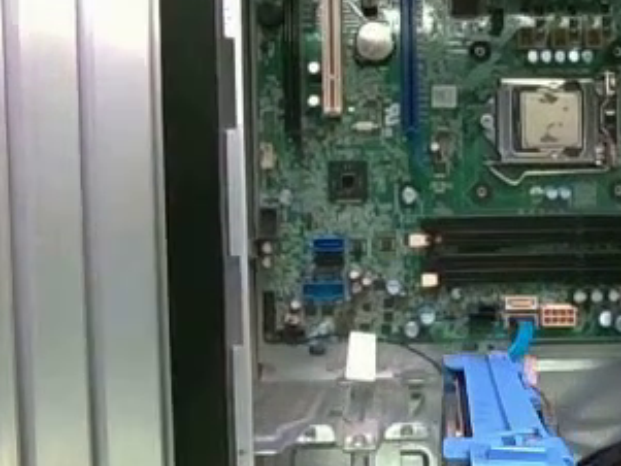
Going by depth from the camera, is the surface at <547, 114> the nearer one relative to the surface at <209, 421>?
A. Yes
B. No
B
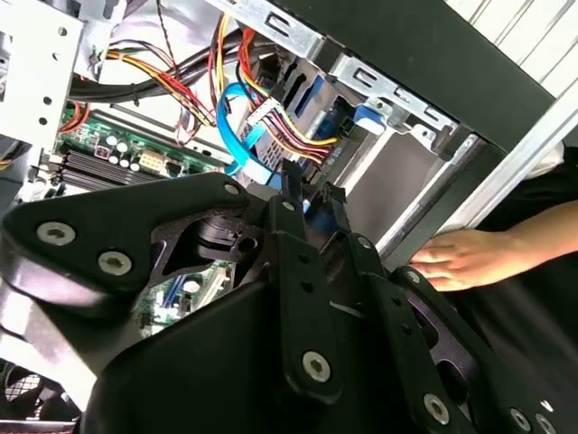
Going by depth from the camera, is the surface at <466, 264> the nearer one relative to the surface at <113, 37>?
A. No
B. Yes
A
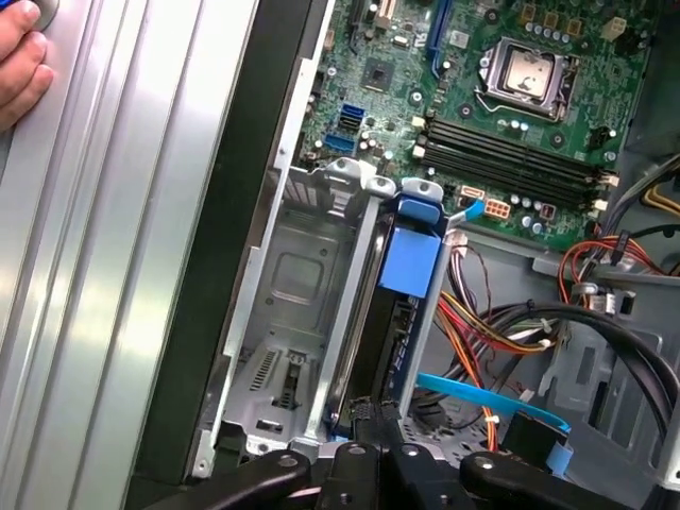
Going by depth from the camera, is the surface at <427, 220> the nearer one relative to the surface at <171, 193>?
A. No
B. Yes
B
